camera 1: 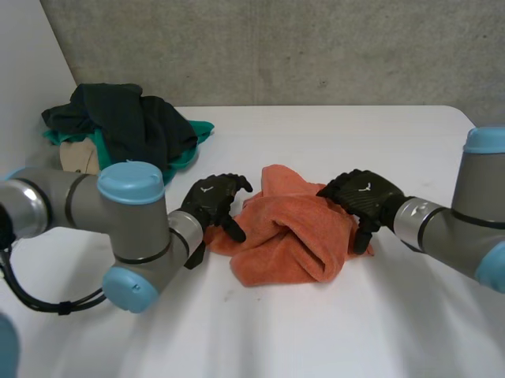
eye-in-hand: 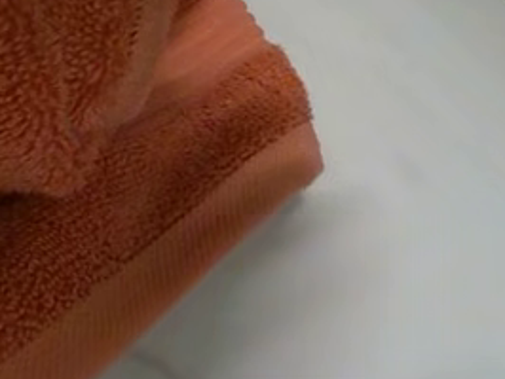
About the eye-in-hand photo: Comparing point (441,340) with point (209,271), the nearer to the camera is point (209,271).
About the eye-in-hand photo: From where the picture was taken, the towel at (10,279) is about 152 mm away.
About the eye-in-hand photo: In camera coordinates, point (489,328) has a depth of 264 mm.
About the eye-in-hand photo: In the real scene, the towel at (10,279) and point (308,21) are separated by 239 mm, point to point.
